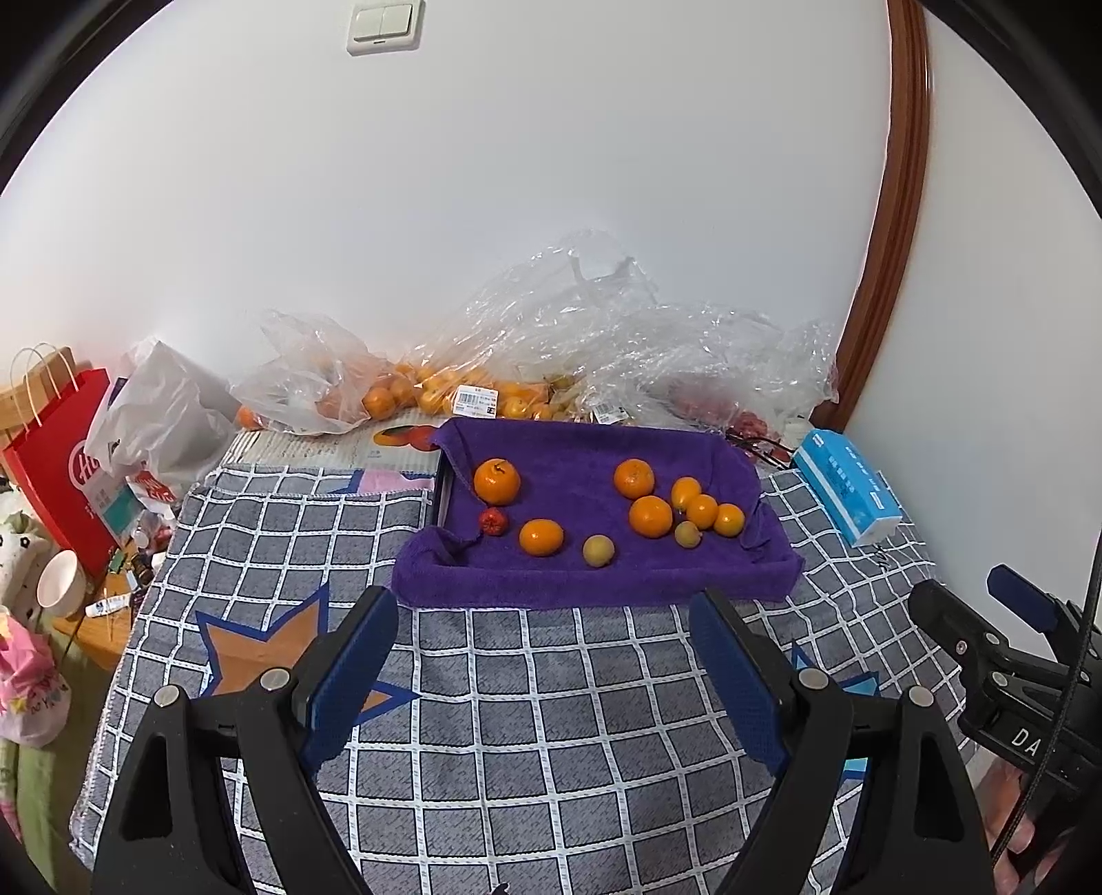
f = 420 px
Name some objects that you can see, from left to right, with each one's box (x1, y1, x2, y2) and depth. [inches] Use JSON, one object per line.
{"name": "clear plastic bag", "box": [231, 310, 409, 435], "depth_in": 13.9}
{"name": "orange fruit", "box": [362, 386, 397, 421], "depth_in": 18.8}
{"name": "orange fruit", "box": [389, 376, 417, 408], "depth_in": 20.0}
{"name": "purple towel", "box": [392, 418, 802, 609], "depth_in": 17.8}
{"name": "clear plastic bag", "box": [399, 231, 838, 436], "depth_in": 19.5}
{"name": "orange fruit", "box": [473, 458, 521, 506], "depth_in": 15.0}
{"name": "small red fruit", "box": [479, 507, 509, 536], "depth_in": 14.2}
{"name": "orange fruit", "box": [519, 519, 564, 557], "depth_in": 13.6}
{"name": "brown round fruit", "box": [583, 534, 615, 568], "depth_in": 13.7}
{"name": "orange fruit", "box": [614, 459, 655, 500], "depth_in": 16.2}
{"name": "orange fruit", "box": [629, 495, 673, 538], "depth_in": 14.8}
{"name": "orange fruit", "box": [670, 476, 703, 512], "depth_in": 16.2}
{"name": "orange fruit", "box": [684, 494, 718, 531], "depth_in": 15.1}
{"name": "orange fruit", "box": [714, 503, 745, 537], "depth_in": 15.2}
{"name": "blue tissue box", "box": [794, 429, 902, 547], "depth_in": 15.3}

